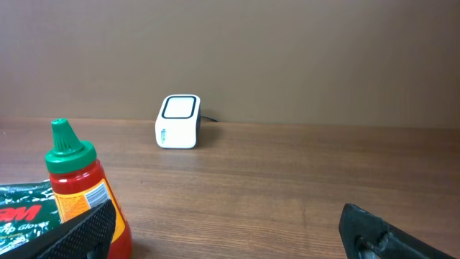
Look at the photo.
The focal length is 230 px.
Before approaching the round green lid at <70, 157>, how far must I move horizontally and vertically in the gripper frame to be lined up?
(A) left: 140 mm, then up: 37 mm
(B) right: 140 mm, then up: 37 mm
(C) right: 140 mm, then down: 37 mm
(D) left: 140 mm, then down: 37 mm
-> (D)
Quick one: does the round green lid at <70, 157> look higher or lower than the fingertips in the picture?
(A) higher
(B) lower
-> (A)
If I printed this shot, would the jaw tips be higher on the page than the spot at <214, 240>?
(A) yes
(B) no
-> (A)
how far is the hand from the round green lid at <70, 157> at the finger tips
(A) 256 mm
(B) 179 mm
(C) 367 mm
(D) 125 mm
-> (B)
